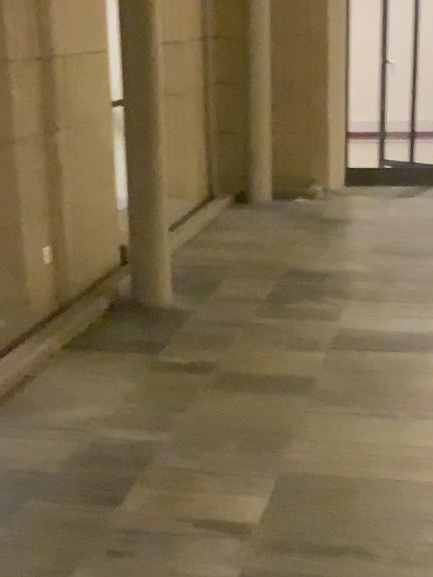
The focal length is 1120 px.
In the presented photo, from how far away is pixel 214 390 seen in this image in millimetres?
4540

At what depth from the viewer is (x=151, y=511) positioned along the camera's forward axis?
3474mm

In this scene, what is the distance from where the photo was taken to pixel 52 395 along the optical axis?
452 cm

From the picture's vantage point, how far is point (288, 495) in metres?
3.57
